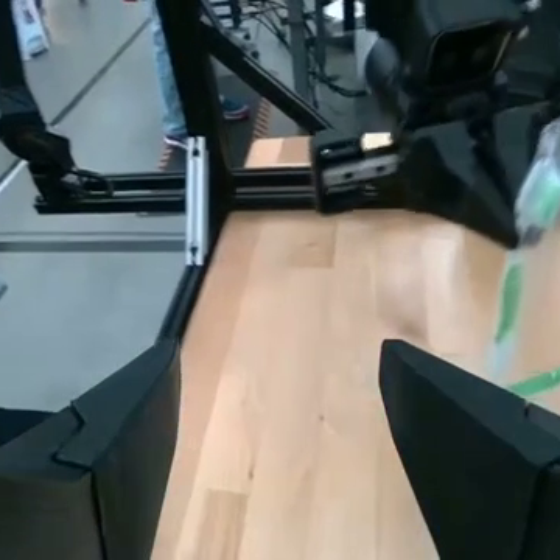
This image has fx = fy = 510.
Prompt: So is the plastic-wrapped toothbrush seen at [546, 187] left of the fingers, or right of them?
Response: I'd say right.

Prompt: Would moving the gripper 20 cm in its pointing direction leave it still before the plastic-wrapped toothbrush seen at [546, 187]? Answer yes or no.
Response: no

